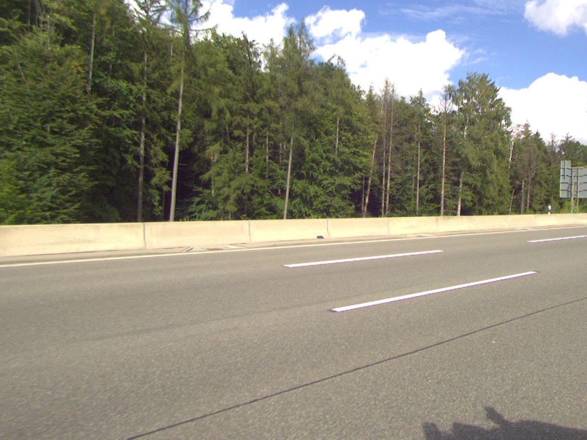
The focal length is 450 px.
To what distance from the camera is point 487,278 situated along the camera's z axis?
8624 mm

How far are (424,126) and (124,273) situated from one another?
61746 millimetres

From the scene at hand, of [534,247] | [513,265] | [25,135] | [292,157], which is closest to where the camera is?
[513,265]

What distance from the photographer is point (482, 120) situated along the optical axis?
60.3 meters

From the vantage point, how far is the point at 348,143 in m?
50.0

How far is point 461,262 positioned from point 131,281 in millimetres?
7582

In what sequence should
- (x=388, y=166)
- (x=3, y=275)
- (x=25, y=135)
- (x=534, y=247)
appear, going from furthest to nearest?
1. (x=388, y=166)
2. (x=25, y=135)
3. (x=534, y=247)
4. (x=3, y=275)

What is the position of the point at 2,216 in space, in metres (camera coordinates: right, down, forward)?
(-18.20, -0.26, 29.83)

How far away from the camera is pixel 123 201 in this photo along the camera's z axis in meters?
46.3

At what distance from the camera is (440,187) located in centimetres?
6414

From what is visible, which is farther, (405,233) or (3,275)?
(405,233)

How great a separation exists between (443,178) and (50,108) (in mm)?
46079

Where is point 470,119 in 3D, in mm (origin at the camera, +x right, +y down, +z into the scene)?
(25476, -13860, 62338)

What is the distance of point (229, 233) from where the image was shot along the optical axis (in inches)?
597

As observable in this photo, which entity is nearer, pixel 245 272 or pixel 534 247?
pixel 245 272

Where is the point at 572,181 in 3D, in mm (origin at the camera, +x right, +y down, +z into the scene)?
(24139, -3177, 37154)

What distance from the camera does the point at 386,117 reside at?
5582cm

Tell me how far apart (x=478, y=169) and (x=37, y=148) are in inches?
2396

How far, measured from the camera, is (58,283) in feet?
26.8

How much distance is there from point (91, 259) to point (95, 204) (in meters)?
31.8

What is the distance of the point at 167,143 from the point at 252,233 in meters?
39.0

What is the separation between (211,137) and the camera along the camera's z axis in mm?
56529
